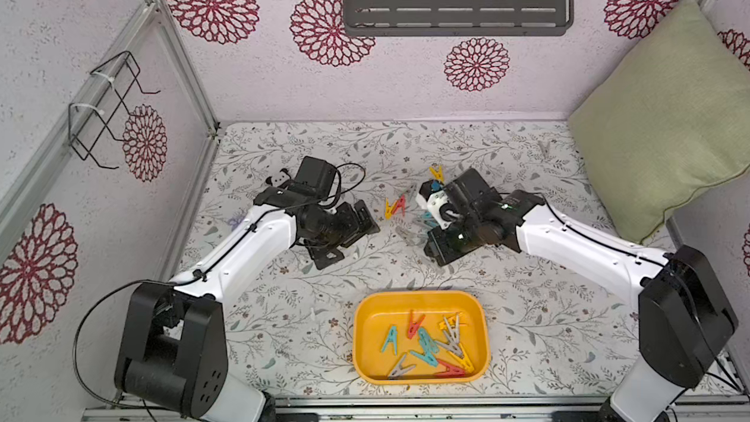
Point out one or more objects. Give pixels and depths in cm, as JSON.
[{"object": "grey clothespin in tray", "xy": [396, 371], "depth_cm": 81.6}, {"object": "teal clothespin", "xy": [392, 336], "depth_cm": 85.4}, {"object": "red clothespin back", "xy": [415, 324], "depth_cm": 87.3}, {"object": "yellow plastic storage tray", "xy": [400, 337], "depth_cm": 86.1}, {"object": "green square pillow", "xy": [681, 113], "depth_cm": 87.3}, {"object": "red clothespin near tray", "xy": [450, 371], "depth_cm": 81.8}]
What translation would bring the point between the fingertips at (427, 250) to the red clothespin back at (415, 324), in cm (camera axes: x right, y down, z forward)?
-2.2, 14.8, 1.0
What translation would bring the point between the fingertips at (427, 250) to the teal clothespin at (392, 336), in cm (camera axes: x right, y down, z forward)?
-6.7, 16.4, -0.9
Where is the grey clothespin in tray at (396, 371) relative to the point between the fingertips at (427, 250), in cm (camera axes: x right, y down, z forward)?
-5.9, 21.5, -4.7
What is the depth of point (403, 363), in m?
0.829
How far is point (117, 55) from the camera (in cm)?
83.8
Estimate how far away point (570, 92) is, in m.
1.218
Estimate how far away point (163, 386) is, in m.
0.440
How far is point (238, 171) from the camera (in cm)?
114.3
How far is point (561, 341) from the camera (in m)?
0.863
